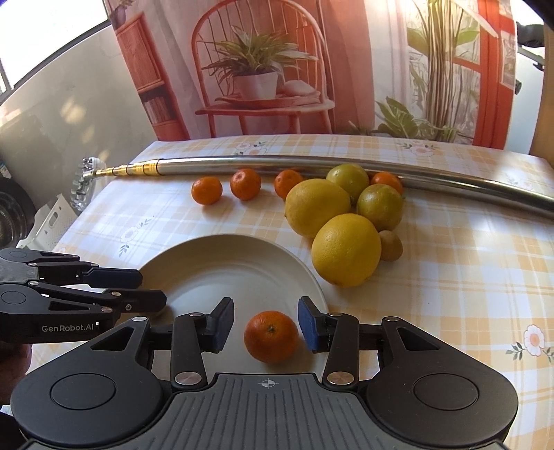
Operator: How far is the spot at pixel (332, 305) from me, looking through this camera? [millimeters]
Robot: 200 mm.
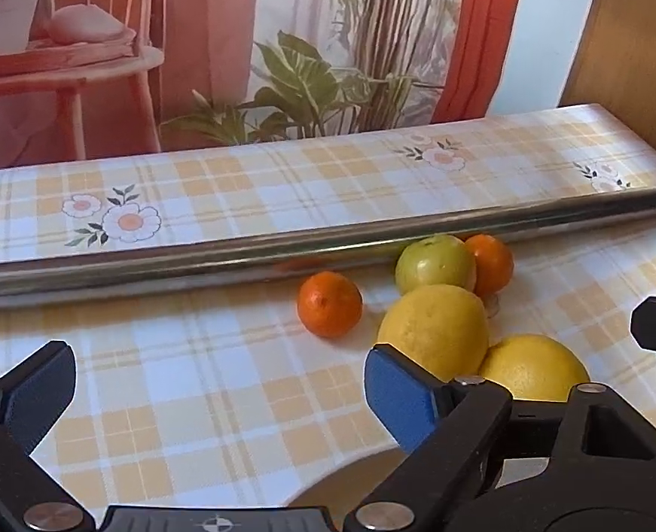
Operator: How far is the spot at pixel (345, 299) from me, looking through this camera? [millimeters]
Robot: 299 mm.
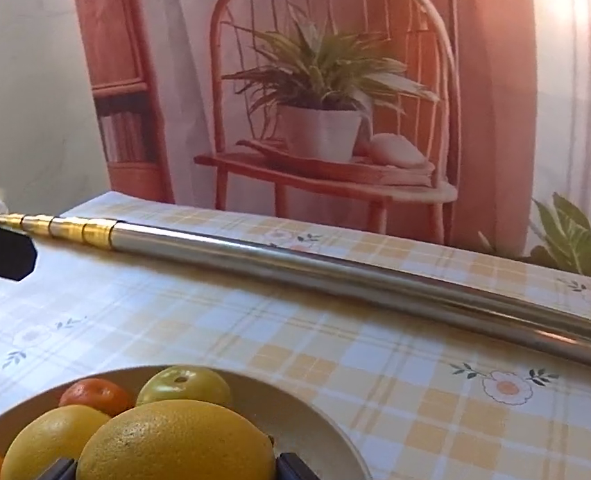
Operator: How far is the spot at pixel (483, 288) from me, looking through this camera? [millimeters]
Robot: 386 mm.
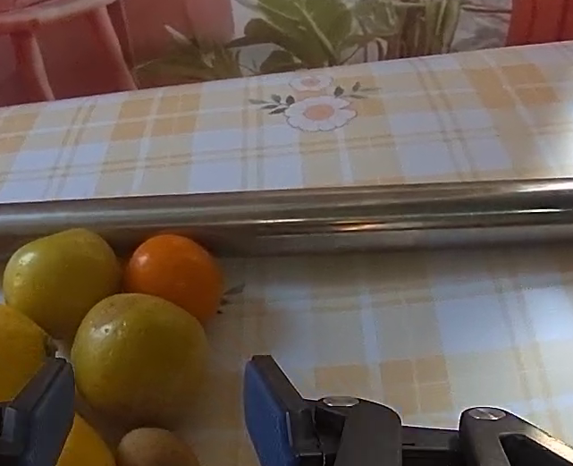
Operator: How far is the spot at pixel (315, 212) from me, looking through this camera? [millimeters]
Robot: 267 mm.
